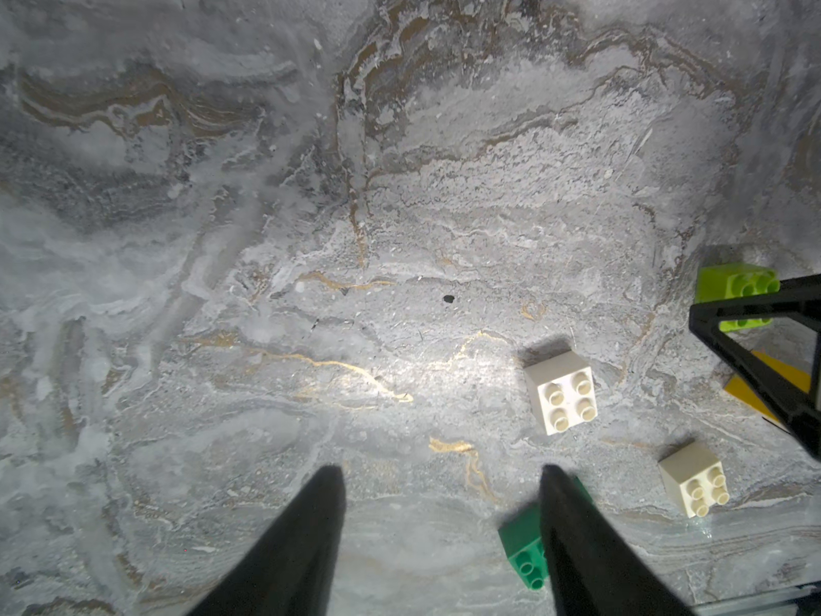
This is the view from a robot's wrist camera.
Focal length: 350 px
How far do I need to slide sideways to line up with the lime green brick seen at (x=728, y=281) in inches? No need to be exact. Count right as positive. 6
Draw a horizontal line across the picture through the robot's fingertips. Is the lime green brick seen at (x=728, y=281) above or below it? above
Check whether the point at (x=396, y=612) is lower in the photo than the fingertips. yes
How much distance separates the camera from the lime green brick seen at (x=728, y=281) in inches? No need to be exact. 8
